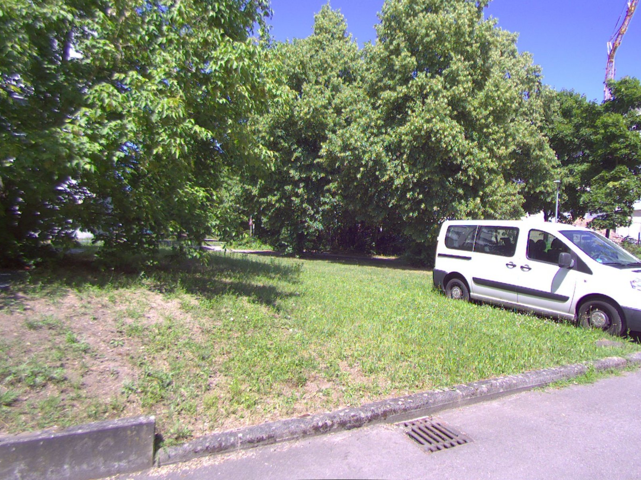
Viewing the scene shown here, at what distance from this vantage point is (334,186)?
1945cm

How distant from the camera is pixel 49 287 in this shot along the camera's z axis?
4.20 meters

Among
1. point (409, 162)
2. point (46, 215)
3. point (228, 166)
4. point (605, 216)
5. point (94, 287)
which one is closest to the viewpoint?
point (94, 287)

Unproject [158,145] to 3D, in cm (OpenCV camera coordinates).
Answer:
(-178, -100, 449)

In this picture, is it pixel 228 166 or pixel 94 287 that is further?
pixel 228 166

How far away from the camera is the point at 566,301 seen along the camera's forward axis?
651cm

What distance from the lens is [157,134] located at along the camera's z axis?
4.13m

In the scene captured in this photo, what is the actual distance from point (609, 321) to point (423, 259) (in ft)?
36.9

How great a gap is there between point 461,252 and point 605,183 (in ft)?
51.4

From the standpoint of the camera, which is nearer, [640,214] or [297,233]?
[297,233]

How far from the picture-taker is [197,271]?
6921mm

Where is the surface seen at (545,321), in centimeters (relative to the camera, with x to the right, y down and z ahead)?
(359, 125, 608)

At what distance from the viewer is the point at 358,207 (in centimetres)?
1843

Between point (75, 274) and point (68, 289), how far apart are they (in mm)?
874

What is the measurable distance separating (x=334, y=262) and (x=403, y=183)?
4707 millimetres

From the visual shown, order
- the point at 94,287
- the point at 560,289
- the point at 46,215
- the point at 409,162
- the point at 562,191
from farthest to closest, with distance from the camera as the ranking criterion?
the point at 562,191
the point at 409,162
the point at 560,289
the point at 46,215
the point at 94,287

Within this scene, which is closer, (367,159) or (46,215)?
(46,215)

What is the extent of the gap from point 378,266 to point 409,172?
4039 millimetres

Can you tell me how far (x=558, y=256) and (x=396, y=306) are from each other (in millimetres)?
2884

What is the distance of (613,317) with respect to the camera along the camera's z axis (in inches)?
232

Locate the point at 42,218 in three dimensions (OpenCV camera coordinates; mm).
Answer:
(-3288, -246, 4904)

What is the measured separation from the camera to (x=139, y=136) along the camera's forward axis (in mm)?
4558

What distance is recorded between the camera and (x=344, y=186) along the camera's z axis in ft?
61.9
